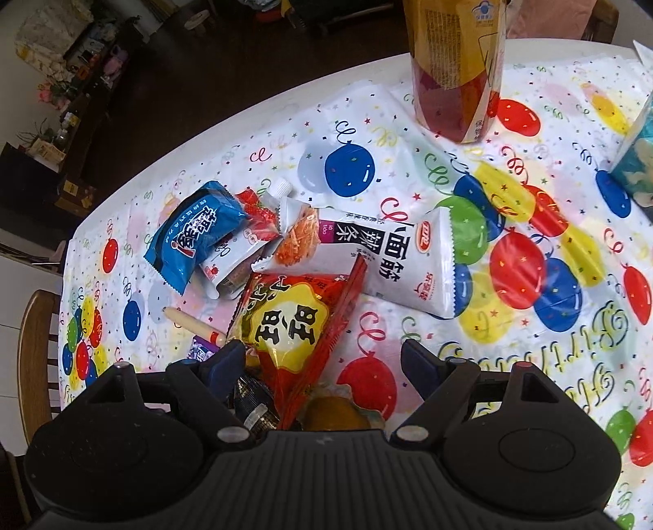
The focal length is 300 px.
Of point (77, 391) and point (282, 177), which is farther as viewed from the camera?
point (77, 391)

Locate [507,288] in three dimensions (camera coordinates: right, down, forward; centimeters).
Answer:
(12.6, 1.1, 18.1)

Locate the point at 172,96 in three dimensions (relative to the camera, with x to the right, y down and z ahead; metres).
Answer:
(-1.078, -1.259, 1.724)

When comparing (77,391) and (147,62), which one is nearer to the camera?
(77,391)

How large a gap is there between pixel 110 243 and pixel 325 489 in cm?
42.1

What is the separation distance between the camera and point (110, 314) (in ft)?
1.002

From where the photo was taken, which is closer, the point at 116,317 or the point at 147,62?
the point at 116,317

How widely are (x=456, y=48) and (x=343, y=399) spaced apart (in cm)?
23.2

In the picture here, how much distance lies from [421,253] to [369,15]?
187.4cm

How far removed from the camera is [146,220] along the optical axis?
1.052ft

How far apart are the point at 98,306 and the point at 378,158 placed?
0.376 metres

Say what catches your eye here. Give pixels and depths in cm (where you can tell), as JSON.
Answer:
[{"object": "teal pack", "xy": [637, 163]}, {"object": "balloon-print tablecloth", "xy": [531, 228], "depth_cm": 17.7}, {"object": "blue packet", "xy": [196, 232], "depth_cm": 20.1}, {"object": "white packet", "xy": [388, 261], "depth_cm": 17.9}]

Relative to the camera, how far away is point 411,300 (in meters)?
0.189

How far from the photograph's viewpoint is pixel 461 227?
0.662ft

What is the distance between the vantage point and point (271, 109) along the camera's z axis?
0.977 feet

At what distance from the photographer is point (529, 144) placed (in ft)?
0.645

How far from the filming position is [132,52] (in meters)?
2.369

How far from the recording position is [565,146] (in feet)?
0.603
